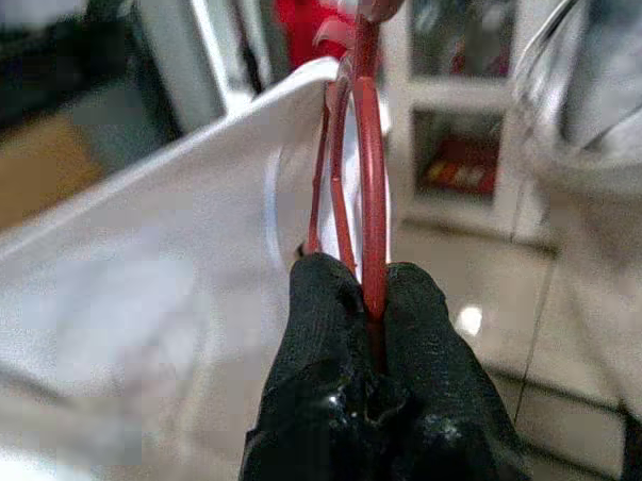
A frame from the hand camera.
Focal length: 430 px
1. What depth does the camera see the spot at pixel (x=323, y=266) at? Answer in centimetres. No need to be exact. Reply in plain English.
The depth of the spot at pixel (x=323, y=266) is 8cm.
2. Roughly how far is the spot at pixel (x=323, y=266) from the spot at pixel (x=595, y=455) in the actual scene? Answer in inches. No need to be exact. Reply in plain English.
The spot at pixel (x=595, y=455) lies at a distance from the spot at pixel (x=323, y=266) of about 39in.
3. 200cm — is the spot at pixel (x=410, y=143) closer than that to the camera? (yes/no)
yes
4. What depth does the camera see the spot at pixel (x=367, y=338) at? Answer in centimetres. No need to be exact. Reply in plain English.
From where the picture was taken, the spot at pixel (x=367, y=338) is about 7cm away.
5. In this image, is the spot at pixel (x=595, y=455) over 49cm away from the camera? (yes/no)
yes
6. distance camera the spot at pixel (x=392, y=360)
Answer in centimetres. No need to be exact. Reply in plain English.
The spot at pixel (x=392, y=360) sits 6cm from the camera.
